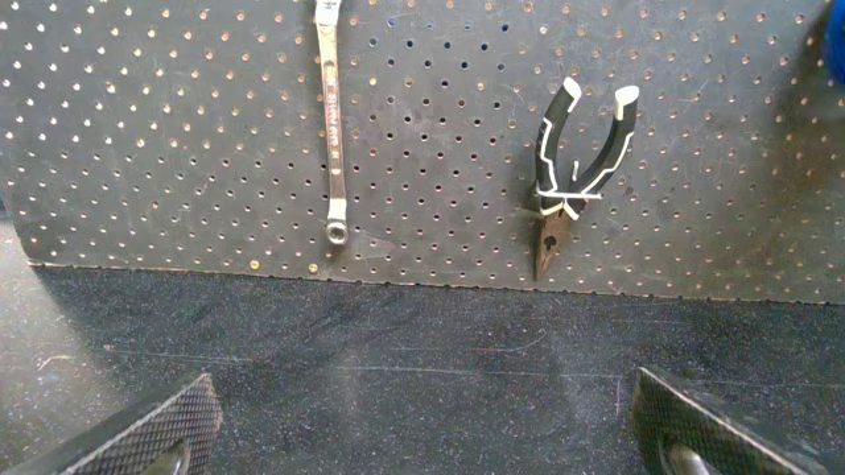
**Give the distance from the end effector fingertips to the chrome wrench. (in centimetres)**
26.1 centimetres

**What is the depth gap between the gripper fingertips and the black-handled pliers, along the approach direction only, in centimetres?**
23.2 centimetres

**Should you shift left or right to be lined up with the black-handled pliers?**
right

